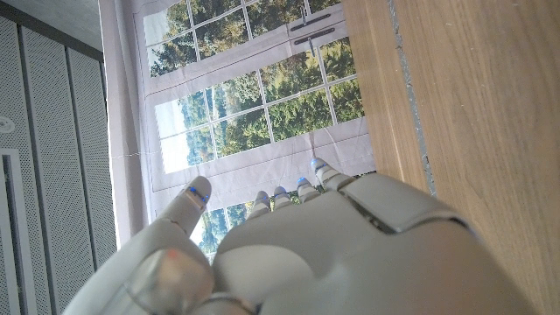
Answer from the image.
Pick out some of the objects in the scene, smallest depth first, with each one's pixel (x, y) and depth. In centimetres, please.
- window print fabric backdrop: [303, 93]; 60.5 cm
- window print fabric backdrop: [185, 33]; 70.5 cm

